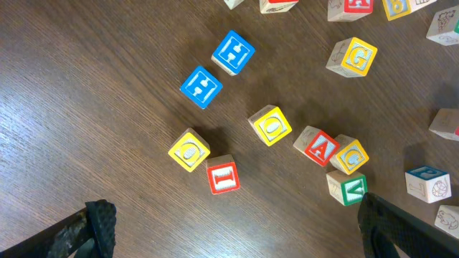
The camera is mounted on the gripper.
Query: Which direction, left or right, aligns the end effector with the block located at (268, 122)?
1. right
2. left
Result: 1
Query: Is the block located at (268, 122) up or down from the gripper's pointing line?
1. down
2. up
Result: 1
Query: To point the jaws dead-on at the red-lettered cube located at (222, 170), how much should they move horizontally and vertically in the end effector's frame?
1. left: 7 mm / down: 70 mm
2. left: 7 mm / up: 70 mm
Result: 1
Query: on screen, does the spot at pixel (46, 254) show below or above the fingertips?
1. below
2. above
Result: 1
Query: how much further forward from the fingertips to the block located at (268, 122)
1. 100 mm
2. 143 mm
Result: 2
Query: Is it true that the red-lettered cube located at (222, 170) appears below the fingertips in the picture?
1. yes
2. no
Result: 2
